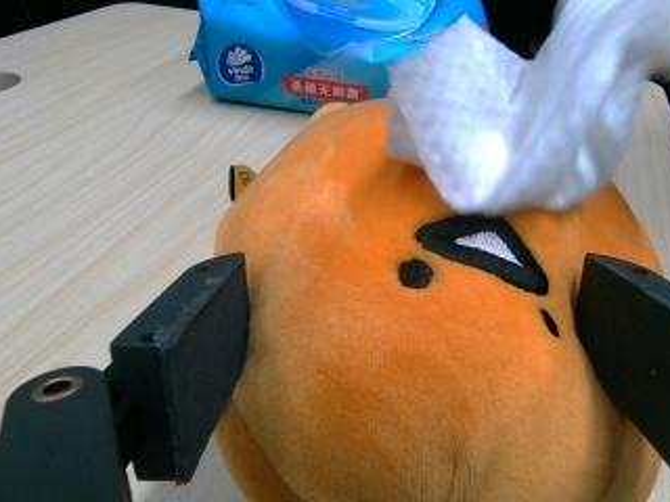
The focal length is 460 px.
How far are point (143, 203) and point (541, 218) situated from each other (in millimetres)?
216

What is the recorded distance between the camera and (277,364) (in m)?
0.085

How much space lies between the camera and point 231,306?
0.084m

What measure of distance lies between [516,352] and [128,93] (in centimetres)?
36.6

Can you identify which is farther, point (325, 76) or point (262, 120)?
point (262, 120)

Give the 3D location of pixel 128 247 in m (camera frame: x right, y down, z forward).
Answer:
(-0.098, -0.002, 0.226)

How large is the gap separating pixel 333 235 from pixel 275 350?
0.082ft

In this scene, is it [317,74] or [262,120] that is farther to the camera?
[262,120]

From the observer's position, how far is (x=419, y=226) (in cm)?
9.0

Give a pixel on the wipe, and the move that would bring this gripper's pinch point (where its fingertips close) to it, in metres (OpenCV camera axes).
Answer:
(514, 116), offset (0.024, -0.040, -0.006)

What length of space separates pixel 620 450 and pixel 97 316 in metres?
0.189

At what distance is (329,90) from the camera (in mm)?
307

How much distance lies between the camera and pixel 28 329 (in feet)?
0.623

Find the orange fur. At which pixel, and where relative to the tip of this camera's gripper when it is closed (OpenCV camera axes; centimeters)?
[411, 398], offset (-0.6, 1.8, -3.6)

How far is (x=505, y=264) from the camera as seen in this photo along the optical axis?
87 mm

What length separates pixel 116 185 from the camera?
266 millimetres

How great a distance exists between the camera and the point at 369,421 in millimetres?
76

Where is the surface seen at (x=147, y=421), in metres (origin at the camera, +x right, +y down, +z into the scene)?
(-0.025, 0.023, 0.064)

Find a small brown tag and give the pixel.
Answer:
[239, 180]

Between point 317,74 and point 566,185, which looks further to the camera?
point 317,74
